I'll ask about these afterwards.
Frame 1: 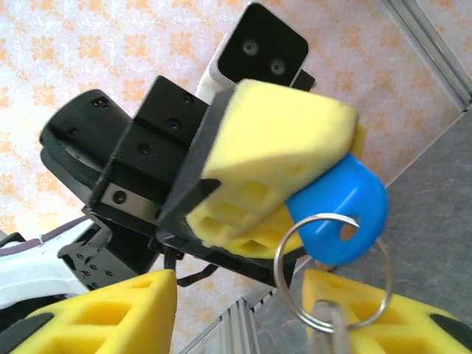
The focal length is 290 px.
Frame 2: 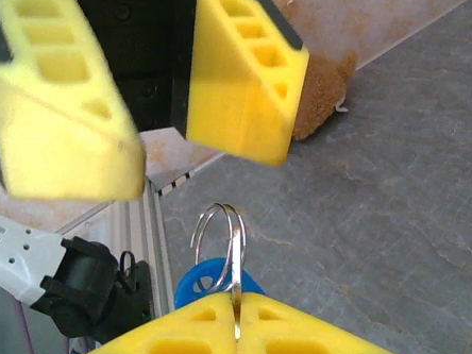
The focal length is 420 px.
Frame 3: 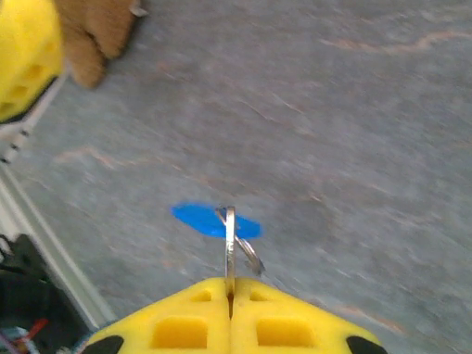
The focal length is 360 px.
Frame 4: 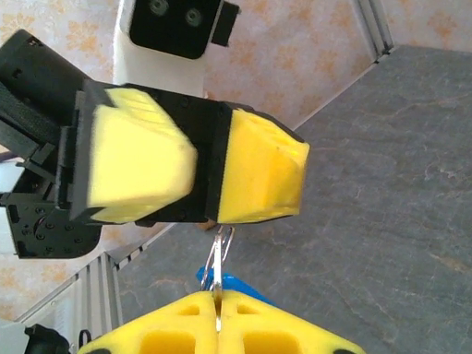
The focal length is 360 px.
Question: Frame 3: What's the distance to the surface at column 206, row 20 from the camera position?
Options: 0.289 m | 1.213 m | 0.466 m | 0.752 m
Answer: 0.466 m

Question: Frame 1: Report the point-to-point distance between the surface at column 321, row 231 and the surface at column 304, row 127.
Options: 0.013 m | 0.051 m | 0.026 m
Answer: 0.026 m

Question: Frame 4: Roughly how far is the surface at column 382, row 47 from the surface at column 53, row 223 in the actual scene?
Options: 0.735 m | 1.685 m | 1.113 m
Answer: 0.735 m

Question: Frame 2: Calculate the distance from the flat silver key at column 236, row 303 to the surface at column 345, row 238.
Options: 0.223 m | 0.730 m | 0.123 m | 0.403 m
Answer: 0.403 m

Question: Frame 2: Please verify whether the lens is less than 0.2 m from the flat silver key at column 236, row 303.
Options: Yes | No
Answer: Yes

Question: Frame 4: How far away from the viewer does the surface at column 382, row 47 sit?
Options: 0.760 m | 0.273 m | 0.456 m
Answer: 0.760 m

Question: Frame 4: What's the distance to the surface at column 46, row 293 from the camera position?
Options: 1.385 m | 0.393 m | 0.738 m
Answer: 0.738 m

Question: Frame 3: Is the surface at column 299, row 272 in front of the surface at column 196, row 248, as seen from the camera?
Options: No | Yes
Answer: Yes

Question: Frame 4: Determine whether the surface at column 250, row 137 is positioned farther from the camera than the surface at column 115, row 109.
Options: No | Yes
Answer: Yes

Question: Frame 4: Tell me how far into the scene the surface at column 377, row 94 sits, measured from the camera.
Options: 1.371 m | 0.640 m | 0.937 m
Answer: 0.640 m

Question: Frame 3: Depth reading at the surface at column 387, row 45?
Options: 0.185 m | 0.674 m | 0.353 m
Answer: 0.353 m

